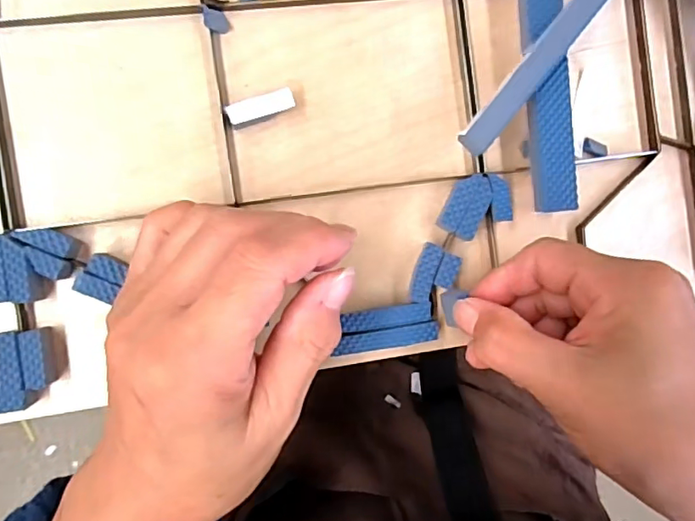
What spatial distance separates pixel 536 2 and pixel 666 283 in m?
0.138

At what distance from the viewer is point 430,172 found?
0.252 meters

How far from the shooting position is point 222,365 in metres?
0.160

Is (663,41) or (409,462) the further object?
(409,462)

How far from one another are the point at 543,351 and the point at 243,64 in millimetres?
179

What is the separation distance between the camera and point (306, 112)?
24.7cm

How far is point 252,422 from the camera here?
0.181 metres

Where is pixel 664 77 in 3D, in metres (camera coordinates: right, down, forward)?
(0.160, -0.092, 0.263)

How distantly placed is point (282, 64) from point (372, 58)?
0.042 metres

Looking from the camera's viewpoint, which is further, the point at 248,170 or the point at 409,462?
the point at 409,462

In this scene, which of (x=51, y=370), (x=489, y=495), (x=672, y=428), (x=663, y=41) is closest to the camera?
(x=672, y=428)

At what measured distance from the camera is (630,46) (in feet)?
0.854

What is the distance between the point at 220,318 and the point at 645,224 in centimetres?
21.7

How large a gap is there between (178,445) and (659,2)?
29.8 cm

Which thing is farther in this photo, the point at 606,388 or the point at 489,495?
the point at 489,495

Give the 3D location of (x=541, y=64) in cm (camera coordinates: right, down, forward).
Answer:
(8.4, -8.4, 22.5)

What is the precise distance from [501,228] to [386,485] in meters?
0.198

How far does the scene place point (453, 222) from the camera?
24.3 centimetres

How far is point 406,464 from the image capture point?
373mm

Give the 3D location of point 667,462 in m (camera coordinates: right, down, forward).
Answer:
(0.109, 0.069, 0.176)

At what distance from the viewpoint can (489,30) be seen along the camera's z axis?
0.252 meters

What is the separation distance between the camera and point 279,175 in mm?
247

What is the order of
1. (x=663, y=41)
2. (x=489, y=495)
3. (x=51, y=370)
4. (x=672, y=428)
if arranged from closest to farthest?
(x=672, y=428) < (x=51, y=370) < (x=663, y=41) < (x=489, y=495)
